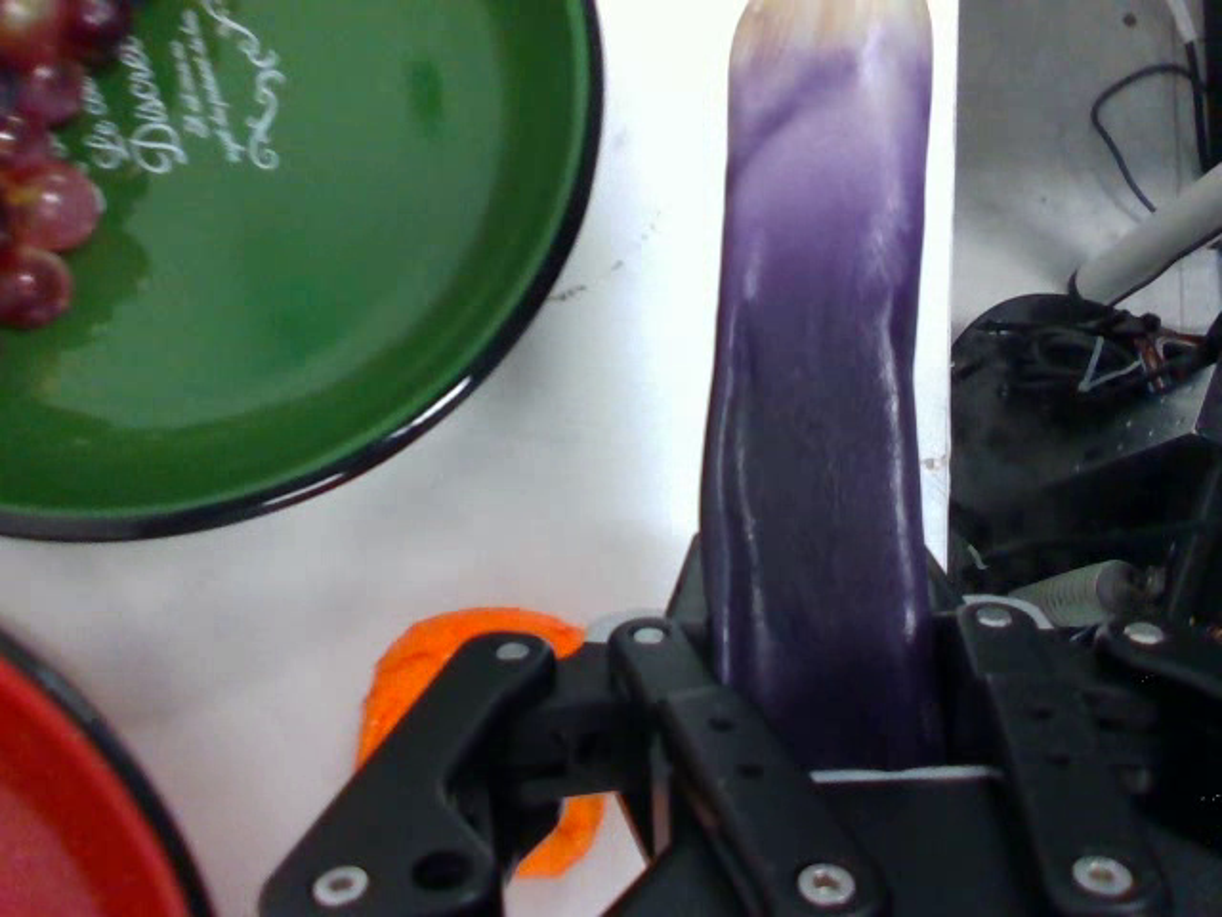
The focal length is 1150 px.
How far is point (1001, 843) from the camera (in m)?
0.107
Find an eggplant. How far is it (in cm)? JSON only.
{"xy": [821, 480], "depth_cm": 15.8}
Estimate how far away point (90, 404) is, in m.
0.283
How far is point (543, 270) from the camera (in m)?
0.277
